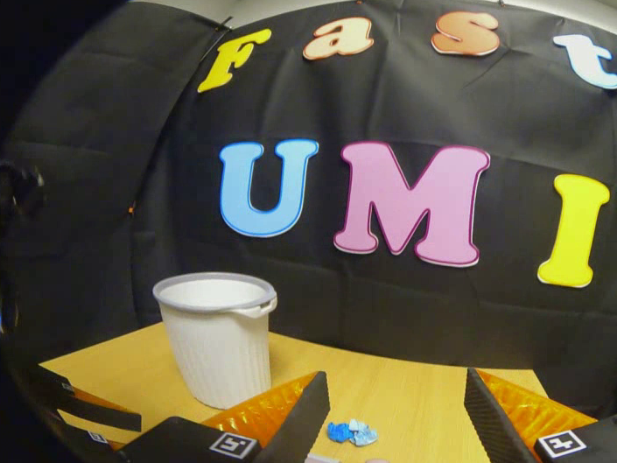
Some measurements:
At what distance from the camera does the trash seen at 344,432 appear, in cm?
31.8cm from the camera.
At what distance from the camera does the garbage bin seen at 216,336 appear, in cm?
37.0cm from the camera.
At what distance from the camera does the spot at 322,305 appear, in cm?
68.3cm from the camera.
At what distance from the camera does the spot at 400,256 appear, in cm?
59.5cm from the camera.
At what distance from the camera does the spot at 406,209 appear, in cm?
58.4cm from the camera.
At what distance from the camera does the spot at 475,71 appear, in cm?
53.3cm from the camera.
